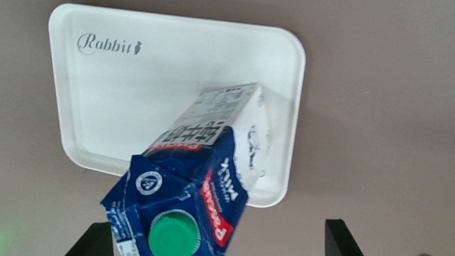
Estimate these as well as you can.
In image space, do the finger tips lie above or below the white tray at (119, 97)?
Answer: Below.
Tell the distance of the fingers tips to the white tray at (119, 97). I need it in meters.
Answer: Roughly 0.322 m.
